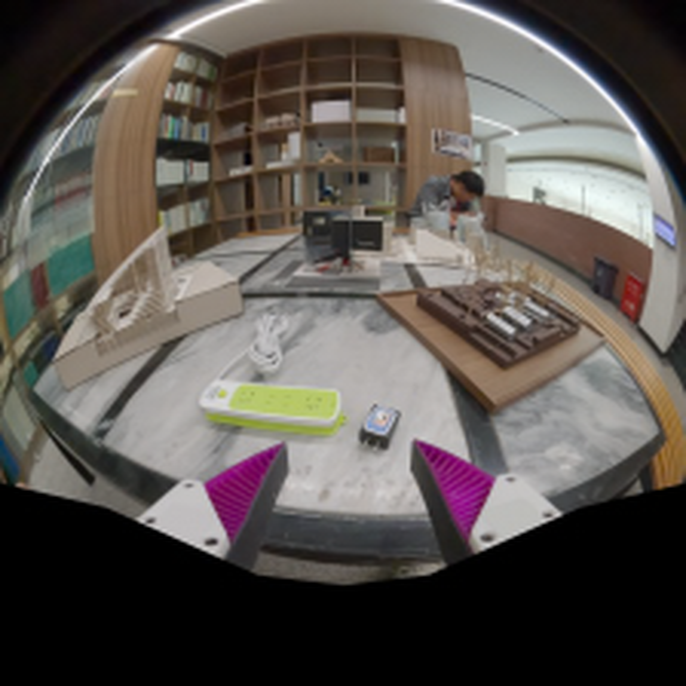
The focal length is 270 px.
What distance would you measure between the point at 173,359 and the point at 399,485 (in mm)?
480

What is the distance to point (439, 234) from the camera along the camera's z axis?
1504 mm

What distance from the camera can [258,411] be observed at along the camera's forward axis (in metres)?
0.323

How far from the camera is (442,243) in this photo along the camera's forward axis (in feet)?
3.662

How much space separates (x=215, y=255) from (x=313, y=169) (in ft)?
6.444

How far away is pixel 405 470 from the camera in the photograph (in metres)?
0.279

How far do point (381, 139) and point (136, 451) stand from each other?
3.635 meters

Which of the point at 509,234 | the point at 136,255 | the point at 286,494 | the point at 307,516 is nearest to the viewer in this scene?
the point at 307,516

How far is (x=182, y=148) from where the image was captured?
5.972ft

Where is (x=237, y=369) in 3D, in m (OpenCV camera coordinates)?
(-0.189, 0.047, 0.450)

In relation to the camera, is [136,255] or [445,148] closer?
[136,255]

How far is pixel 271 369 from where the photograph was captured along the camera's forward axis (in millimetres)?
422

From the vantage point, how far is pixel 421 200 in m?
1.763

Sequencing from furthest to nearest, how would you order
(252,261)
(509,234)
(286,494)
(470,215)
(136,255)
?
(509,234)
(470,215)
(252,261)
(136,255)
(286,494)

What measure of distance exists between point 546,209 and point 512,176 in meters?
2.679

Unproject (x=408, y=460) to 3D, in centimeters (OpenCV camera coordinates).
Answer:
(7.8, 14.1, 29.1)

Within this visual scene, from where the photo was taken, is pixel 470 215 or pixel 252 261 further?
pixel 470 215

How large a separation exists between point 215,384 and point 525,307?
0.696 m

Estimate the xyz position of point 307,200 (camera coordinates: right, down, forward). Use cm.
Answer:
(-43.1, -171.2, 289.7)

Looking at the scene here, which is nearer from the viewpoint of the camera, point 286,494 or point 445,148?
point 286,494

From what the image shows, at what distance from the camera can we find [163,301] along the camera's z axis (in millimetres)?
492

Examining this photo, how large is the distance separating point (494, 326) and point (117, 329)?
81.6 cm

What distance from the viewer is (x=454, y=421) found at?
34.0cm
